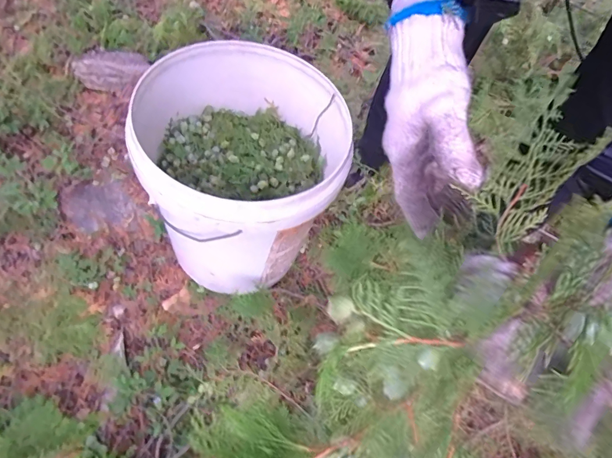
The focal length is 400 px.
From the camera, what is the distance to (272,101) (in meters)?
0.71

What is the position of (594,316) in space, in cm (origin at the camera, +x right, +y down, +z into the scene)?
(17.3, 5.3, 24.2)

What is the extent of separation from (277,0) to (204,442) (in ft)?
4.22

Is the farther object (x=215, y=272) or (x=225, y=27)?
(x=225, y=27)

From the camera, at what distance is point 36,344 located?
70.2 centimetres

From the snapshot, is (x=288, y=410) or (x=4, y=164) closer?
(x=288, y=410)

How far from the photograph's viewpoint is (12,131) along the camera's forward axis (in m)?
0.84

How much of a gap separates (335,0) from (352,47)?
7.58 inches

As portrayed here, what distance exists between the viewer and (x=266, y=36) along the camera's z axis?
1.15 meters

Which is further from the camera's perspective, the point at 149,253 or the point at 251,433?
the point at 149,253

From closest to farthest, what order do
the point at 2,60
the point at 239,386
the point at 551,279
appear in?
1. the point at 551,279
2. the point at 239,386
3. the point at 2,60

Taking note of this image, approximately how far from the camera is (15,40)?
39.79 inches

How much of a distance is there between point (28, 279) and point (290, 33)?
89.8 centimetres

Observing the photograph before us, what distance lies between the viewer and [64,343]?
2.318 ft

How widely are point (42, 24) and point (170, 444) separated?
1.06m

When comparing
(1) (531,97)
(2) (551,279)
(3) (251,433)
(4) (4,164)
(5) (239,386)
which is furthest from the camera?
(1) (531,97)

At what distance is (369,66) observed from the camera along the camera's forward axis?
1.12 m

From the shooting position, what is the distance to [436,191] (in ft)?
1.22

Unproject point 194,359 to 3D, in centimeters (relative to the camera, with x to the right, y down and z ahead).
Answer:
(-20.4, 24.0, 73.7)

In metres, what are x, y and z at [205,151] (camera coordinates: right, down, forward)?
(-0.170, -0.131, 0.680)

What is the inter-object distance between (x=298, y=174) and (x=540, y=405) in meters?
0.52

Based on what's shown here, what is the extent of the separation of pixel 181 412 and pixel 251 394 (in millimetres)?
114

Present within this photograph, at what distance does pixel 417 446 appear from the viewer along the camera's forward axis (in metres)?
0.26
